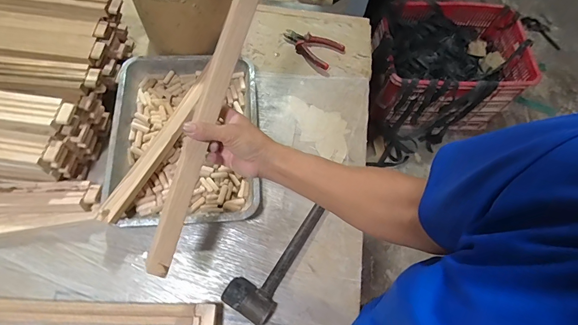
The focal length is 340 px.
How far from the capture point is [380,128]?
166.6 cm

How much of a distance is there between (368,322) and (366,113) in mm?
481

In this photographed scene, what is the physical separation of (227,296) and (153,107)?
1.390ft

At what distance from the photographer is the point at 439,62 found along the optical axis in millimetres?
1556

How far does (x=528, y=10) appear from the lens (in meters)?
2.033

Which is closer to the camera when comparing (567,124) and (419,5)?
(567,124)

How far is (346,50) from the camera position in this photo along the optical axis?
0.856 meters

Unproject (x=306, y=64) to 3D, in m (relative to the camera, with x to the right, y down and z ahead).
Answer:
(0.044, -0.239, 0.832)

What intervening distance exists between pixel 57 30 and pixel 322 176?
2.080 feet

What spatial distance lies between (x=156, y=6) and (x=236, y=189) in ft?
1.276

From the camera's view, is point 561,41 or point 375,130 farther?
point 561,41

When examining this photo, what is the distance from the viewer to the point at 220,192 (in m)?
0.676

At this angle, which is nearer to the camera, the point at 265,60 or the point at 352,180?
the point at 352,180

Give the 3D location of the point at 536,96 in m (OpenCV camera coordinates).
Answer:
(1.269, -0.336, 1.773)

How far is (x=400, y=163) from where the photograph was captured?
5.282 feet

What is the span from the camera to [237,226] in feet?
2.185

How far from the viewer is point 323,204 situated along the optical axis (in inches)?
19.23

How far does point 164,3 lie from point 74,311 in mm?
572

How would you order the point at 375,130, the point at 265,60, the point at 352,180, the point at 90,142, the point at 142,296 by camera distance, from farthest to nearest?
the point at 375,130
the point at 265,60
the point at 90,142
the point at 142,296
the point at 352,180

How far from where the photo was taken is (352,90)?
819 millimetres

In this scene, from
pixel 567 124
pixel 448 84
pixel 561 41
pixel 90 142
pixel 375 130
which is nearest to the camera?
pixel 567 124

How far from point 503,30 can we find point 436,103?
518 mm

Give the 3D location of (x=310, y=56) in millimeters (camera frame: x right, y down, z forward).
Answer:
(53, -260, 839)
